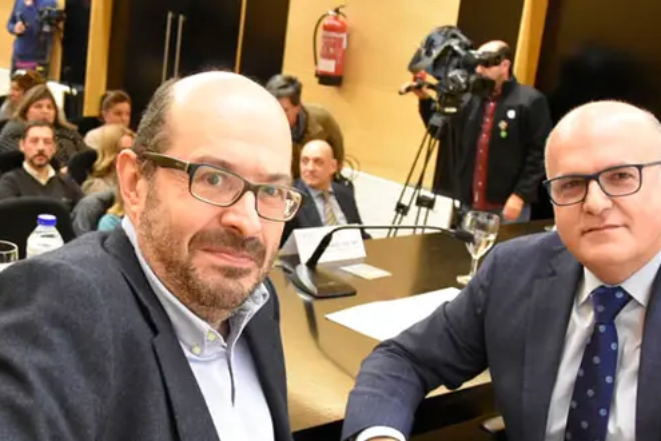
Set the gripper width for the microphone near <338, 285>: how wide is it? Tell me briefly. The microphone near <338, 285> measures 0.5 ft across.
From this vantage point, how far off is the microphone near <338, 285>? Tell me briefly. Looking through the camera, the microphone near <338, 285> is about 11.4 ft away.
